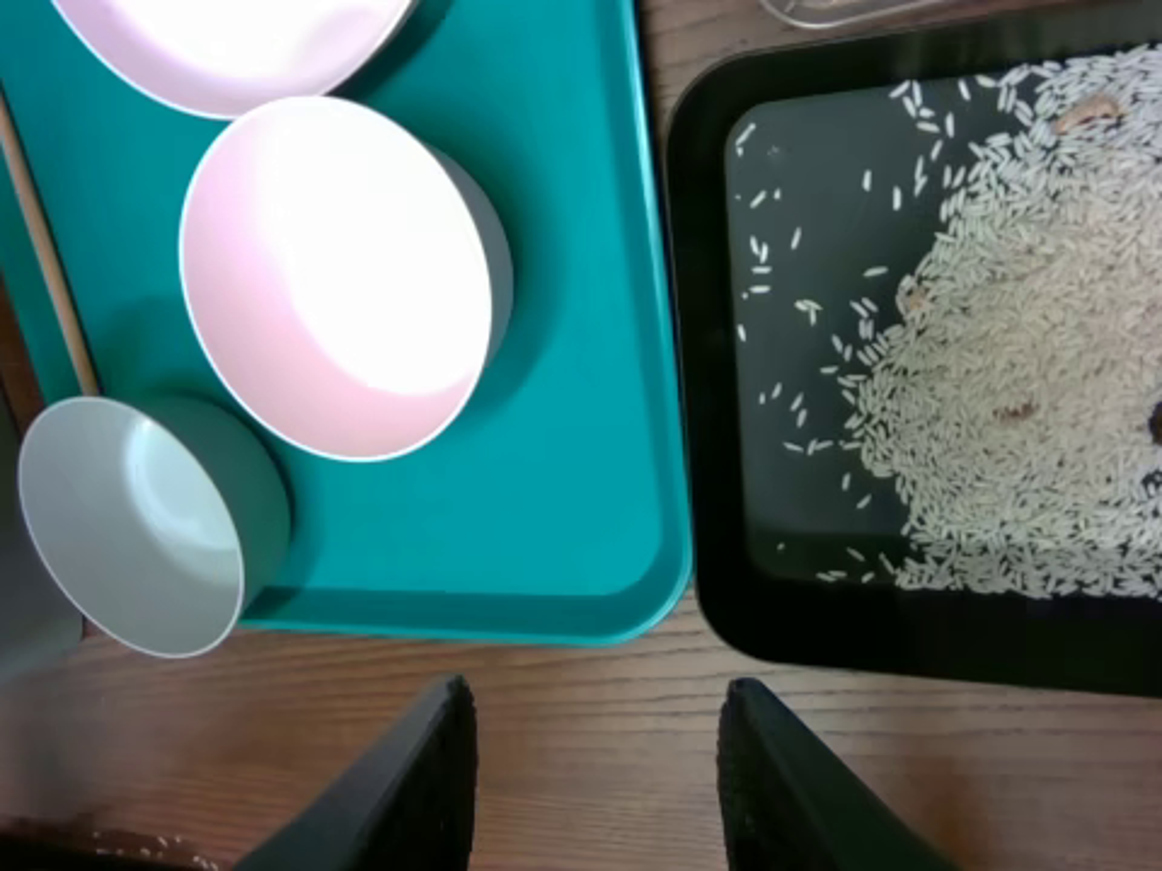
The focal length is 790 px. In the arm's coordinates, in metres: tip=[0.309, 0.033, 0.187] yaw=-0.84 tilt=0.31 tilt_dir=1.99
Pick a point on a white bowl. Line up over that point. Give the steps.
White bowl: at (344, 245)
Going straight down, the gripper lands at: (763, 358)
Offset right in the image ≈ -0.157 m
Offset up in the image ≈ 0.033 m
Image right, in the arm's axes = (cos(yaw), sin(yaw)) = (cos(-0.84), sin(-0.84)) = (0.667, -0.745)
Image up, in the arm's axes = (-sin(yaw), cos(yaw)) = (0.745, 0.667)
Move = offset right * image right + offset up * image up = -0.157 * (0.667, -0.745) + 0.033 * (0.745, 0.667) = (-0.080, 0.139) m
Goal = tip + move = (0.309, 0.033) + (-0.080, 0.139) = (0.229, 0.172) m
Distance to move = sqrt((-0.080)^2 + 0.139^2) = 0.160 m
Lined up to begin with (within 0.02 m)? 0.160 >= 0.02, so no
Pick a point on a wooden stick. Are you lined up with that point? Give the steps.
Wooden stick: at (22, 180)
Going straight down, the gripper lands at: (763, 358)
Offset right in the image ≈ -0.327 m
Offset up in the image ≈ 0.056 m
Image right, in the arm's axes = (cos(yaw), sin(yaw)) = (cos(-0.84), sin(-0.84)) = (0.667, -0.745)
Image up, in the arm's axes = (-sin(yaw), cos(yaw)) = (0.745, 0.667)
Move = offset right * image right + offset up * image up = -0.327 * (0.667, -0.745) + 0.056 * (0.745, 0.667) = (-0.176, 0.281) m
Goal = tip + move = (0.309, 0.033) + (-0.176, 0.281) = (0.133, 0.314) m
Distance to move = sqrt((-0.176)^2 + 0.281^2) = 0.332 m
Lined up (within 0.02 m)? 0.332 >= 0.02, so no
